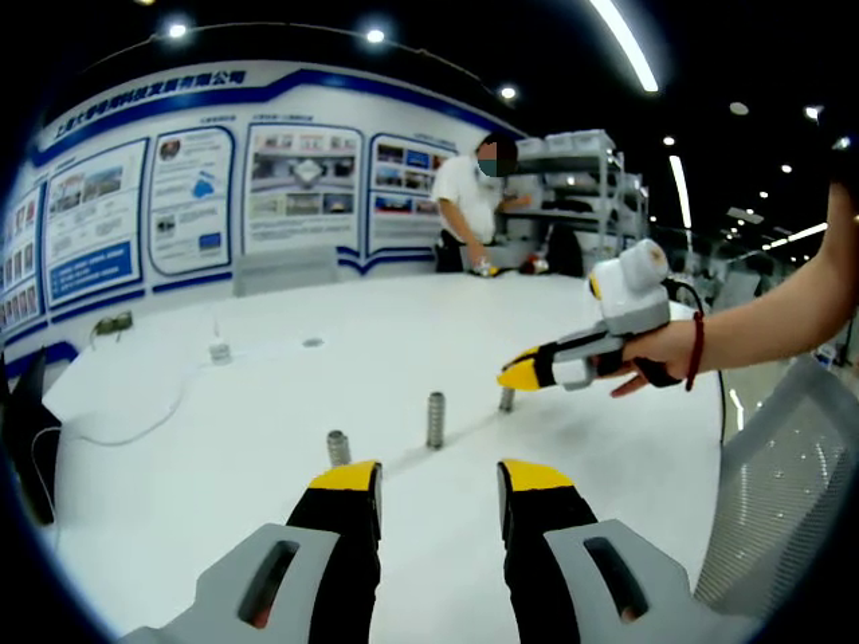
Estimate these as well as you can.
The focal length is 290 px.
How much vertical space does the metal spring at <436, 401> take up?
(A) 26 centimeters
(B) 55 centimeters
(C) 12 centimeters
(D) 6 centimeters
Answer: (D) 6 centimeters
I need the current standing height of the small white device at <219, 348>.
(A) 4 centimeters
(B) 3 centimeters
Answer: (A) 4 centimeters
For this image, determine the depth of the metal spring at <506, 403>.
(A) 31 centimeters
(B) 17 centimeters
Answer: (A) 31 centimeters
